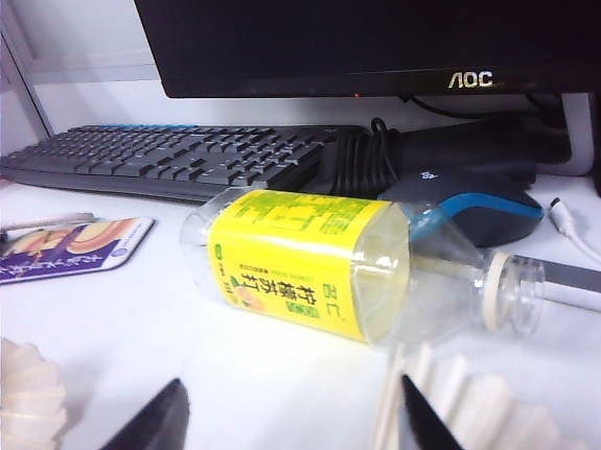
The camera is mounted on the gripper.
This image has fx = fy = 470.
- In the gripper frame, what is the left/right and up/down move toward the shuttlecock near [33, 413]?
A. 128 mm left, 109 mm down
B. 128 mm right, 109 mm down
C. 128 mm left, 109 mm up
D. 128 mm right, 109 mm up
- A
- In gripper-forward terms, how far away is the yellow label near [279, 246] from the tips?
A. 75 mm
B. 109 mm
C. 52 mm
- B
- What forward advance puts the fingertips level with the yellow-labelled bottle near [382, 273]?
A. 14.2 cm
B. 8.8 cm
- B
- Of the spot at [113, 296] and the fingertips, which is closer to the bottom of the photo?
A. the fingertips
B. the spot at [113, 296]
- A
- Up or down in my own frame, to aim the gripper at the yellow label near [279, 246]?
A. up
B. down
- B
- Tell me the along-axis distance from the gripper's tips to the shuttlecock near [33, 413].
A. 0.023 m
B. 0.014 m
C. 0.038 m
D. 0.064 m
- D
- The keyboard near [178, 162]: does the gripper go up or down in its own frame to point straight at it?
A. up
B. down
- B
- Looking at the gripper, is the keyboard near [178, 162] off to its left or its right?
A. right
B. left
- B
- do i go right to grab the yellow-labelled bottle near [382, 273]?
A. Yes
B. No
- A
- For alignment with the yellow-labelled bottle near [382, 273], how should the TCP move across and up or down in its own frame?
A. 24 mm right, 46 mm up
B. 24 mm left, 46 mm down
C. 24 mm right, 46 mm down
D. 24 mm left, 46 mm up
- C
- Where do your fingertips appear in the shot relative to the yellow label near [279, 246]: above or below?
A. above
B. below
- B
